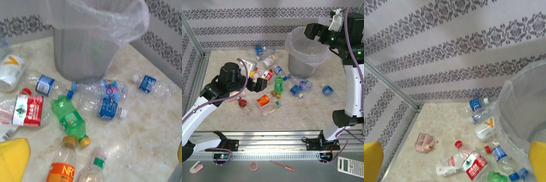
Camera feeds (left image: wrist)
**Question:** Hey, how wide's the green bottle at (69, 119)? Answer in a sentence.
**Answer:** I'd say 5 cm.

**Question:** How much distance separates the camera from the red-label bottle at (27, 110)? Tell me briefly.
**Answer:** Maybe 38 cm.

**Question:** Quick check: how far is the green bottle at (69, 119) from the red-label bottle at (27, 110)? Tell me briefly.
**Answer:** 11 cm or so.

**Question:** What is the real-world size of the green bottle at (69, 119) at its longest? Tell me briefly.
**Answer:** around 16 cm

